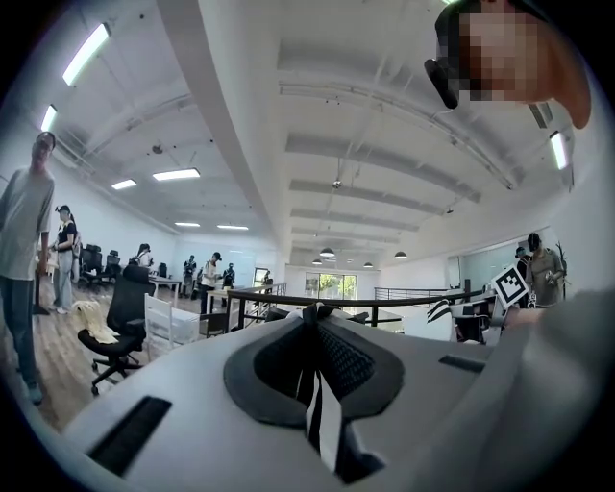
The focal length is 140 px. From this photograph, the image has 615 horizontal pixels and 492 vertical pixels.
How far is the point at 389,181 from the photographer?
11.271 feet

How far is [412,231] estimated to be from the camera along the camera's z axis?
551.6 centimetres

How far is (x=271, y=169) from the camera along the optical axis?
2.078 meters

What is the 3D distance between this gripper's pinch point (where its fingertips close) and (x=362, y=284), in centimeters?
722.7

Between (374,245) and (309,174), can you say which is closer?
(309,174)

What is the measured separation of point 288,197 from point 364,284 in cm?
522.2

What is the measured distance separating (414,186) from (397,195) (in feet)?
2.052

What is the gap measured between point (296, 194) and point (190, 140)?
3.171 meters

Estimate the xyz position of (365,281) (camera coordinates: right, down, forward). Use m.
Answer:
(2.734, 1.723, 6.675)

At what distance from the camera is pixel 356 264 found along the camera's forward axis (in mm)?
7045

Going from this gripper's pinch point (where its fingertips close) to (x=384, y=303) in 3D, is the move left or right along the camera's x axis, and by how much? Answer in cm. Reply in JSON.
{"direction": "right", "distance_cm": 72.9}

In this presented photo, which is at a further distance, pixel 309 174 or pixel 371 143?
pixel 309 174

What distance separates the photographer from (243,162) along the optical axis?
1.187 meters

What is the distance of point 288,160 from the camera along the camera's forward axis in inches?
121.47

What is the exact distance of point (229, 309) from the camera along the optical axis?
1349 mm

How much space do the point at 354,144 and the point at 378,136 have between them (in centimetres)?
48.2

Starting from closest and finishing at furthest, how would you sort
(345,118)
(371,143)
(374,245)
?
(345,118)
(371,143)
(374,245)

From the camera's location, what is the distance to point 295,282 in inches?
267.47

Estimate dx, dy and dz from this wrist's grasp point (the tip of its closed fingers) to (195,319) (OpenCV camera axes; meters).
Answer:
(-1.175, 0.708, 1.066)

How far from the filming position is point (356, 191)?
4.053m

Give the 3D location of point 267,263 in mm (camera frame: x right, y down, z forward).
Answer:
(-1718, 755, 5861)

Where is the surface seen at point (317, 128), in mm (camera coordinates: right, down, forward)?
(150, -2097, 2180)

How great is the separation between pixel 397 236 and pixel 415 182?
3.758 m

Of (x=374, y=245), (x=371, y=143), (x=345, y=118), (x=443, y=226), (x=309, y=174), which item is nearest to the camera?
(x=345, y=118)

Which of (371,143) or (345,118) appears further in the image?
(371,143)

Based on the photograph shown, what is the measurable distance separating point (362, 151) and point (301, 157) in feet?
4.374

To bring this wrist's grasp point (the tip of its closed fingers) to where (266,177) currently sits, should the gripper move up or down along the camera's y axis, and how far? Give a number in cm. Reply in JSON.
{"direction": "up", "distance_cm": 101.9}
